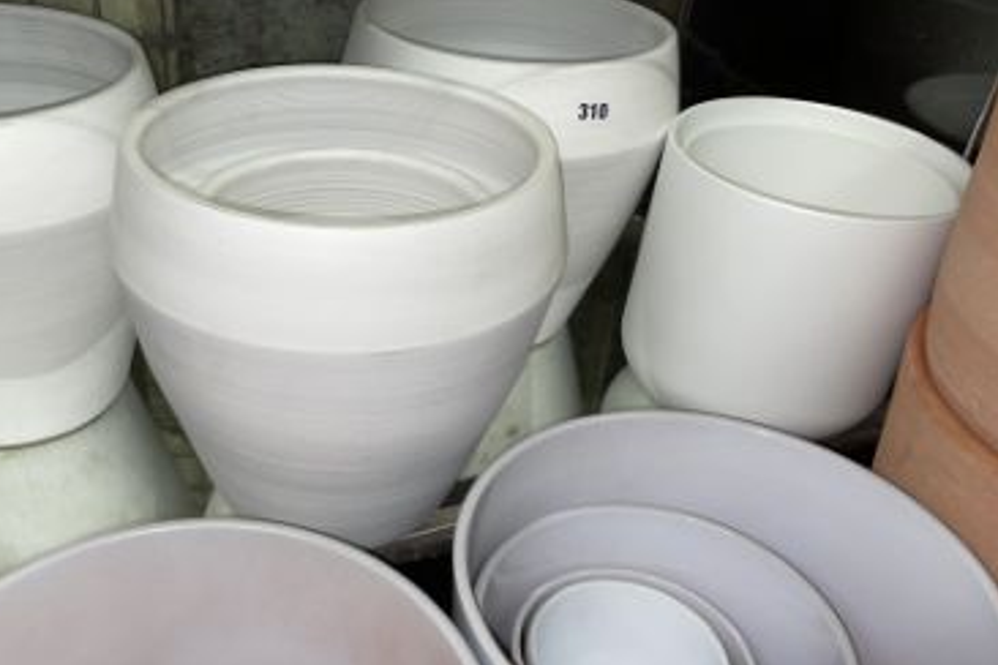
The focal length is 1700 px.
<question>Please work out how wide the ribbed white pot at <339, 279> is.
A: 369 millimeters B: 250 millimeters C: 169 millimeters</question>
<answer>B</answer>
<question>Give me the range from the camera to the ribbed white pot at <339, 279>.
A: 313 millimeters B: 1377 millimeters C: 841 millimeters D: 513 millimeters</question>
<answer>C</answer>
